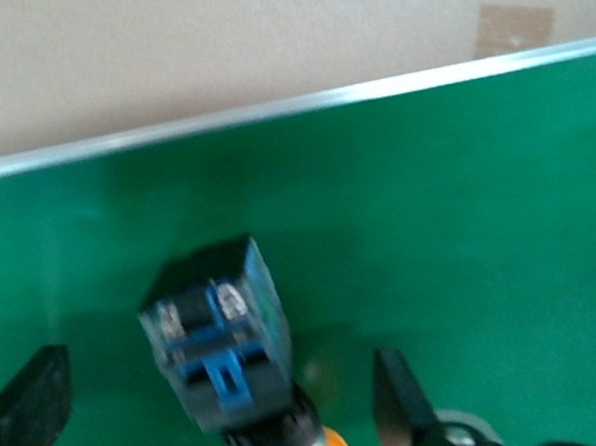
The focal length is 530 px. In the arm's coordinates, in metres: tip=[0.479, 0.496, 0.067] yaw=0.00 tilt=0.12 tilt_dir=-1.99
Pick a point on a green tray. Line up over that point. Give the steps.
Green tray: at (482, 225)
Spot straight below the gripper: (226, 363)
Offset right in the picture ≈ 0.077 m
Offset up in the picture ≈ 0.044 m
Picture right, in the arm's axes = (cos(yaw), sin(yaw)) = (cos(0.00), sin(0.00)) = (1.000, 0.000)
Picture up, in the arm's axes = (-sin(yaw), cos(yaw)) = (0.000, 1.000)
Move = offset right × picture right + offset up × picture up = 0.077 × (1.000, 0.000) + 0.044 × (0.000, 1.000) = (0.077, 0.044) m
Goal = tip + move = (0.479, 0.496) + (0.077, 0.044) = (0.556, 0.540) m
Length of the move = √(0.077² + 0.044²) = 0.089 m
Lined up before moving (within 0.02 m)? 0.089 ≥ 0.02, so no
